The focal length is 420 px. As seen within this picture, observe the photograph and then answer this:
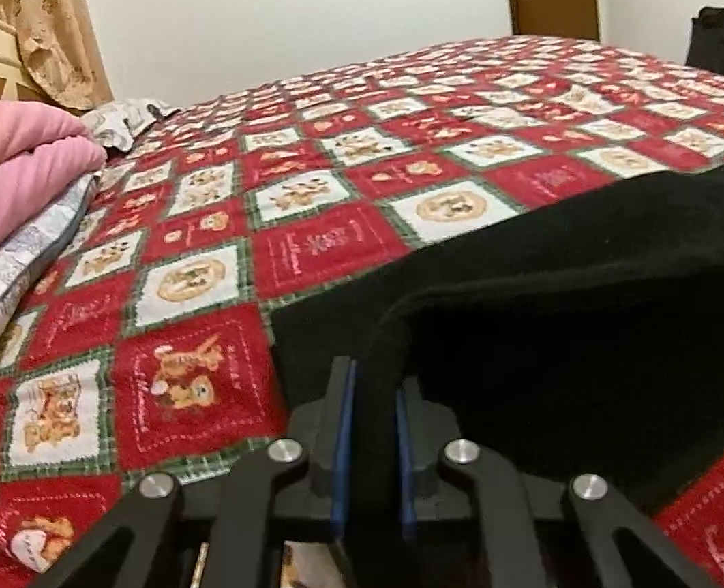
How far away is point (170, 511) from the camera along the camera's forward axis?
60mm

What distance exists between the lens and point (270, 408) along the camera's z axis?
0.598 feet

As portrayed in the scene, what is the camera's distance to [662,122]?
42.1 cm

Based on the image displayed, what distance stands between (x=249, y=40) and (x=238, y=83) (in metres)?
0.251

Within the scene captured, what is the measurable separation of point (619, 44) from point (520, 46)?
2.102 metres

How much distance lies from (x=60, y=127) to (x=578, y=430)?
2.192ft

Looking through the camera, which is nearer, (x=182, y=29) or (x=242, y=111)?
(x=242, y=111)

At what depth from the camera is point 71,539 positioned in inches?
5.20

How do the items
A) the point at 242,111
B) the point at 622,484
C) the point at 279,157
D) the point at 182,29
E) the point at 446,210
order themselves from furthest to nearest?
the point at 182,29 → the point at 242,111 → the point at 279,157 → the point at 446,210 → the point at 622,484

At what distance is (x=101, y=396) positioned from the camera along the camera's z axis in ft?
0.652

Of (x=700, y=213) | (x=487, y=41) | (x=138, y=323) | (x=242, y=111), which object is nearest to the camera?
(x=700, y=213)

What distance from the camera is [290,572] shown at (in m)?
0.129

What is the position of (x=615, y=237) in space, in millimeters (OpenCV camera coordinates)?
(132, -28, 187)

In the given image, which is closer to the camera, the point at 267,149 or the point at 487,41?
the point at 267,149

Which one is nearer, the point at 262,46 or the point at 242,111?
the point at 242,111

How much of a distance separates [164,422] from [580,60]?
1154mm

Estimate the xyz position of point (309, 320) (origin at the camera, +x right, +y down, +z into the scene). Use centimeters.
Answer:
(-2.3, 1.2, 18.4)

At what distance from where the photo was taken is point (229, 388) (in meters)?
0.194

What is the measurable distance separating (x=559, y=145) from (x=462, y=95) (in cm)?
30.7

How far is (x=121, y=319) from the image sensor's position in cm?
25.1

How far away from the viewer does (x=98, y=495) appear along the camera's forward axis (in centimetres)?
15.4

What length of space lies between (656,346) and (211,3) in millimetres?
2396

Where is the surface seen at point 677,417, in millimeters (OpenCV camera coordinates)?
(131, 55, 133)
